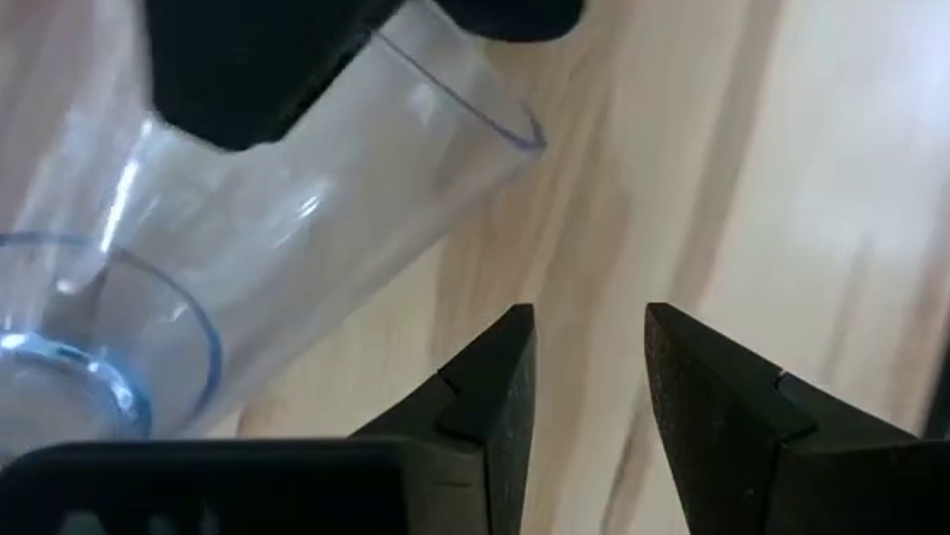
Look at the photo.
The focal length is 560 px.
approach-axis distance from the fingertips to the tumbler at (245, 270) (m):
0.057
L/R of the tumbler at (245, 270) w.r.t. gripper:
left
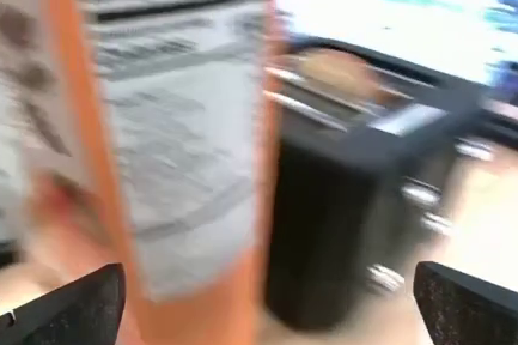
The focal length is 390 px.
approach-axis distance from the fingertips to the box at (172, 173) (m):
0.007
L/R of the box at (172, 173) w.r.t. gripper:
left
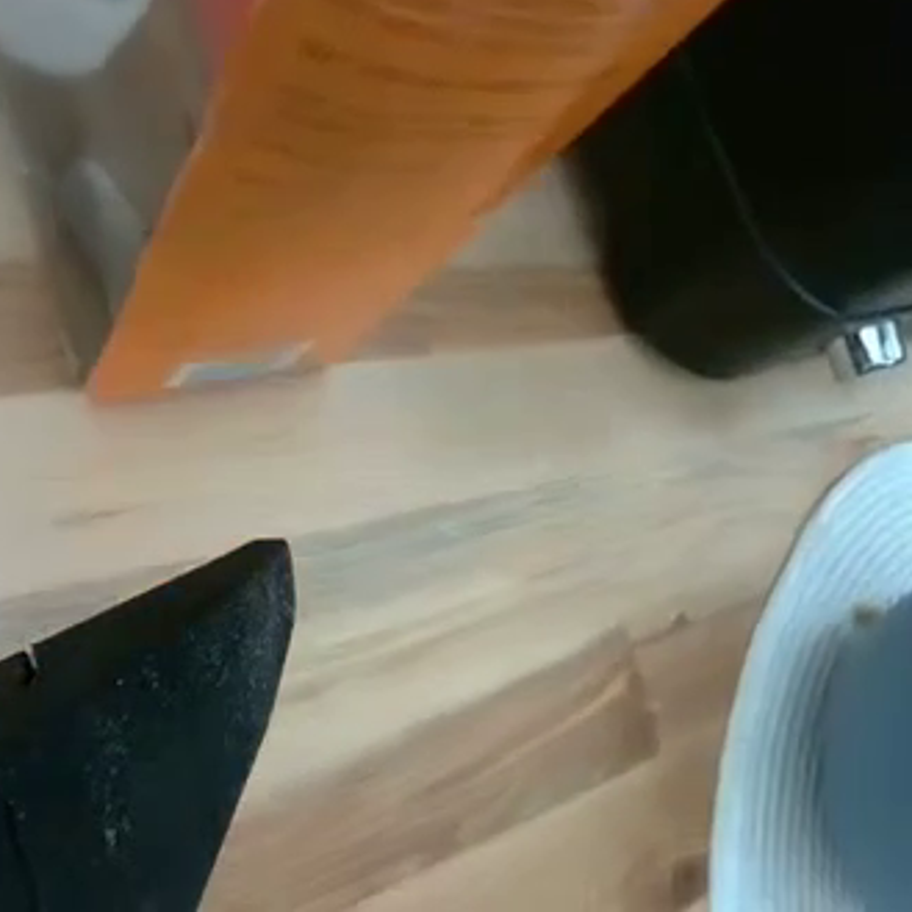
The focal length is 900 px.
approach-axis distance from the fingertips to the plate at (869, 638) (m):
0.152
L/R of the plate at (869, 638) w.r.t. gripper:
right
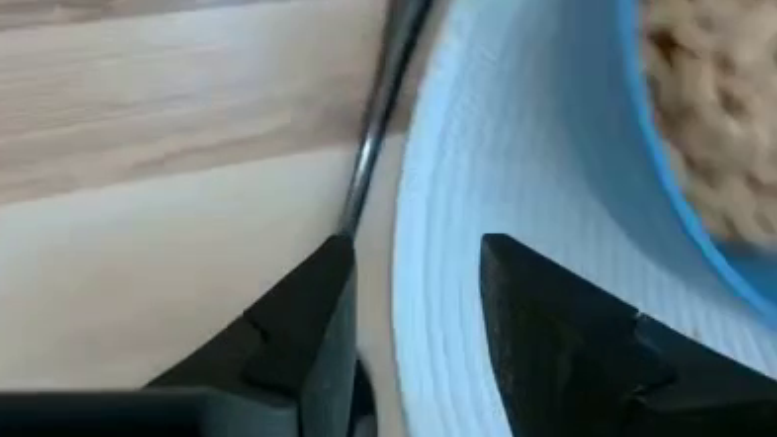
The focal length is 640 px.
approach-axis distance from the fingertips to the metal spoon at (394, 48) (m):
0.093
